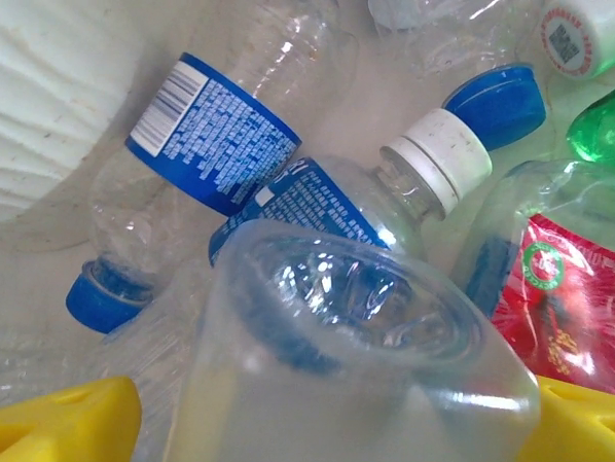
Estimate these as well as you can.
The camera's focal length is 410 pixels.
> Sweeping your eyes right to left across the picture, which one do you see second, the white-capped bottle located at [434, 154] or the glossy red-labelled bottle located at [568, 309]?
The white-capped bottle
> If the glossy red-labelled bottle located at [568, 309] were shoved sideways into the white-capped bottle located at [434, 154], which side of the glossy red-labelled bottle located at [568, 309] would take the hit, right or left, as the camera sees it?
Left
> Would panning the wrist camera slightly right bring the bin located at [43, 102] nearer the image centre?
No
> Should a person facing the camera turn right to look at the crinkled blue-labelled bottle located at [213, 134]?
Yes
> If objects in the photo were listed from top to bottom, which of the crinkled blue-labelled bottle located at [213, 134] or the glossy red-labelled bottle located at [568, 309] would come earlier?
The crinkled blue-labelled bottle
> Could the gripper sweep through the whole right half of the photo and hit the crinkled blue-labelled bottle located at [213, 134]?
No
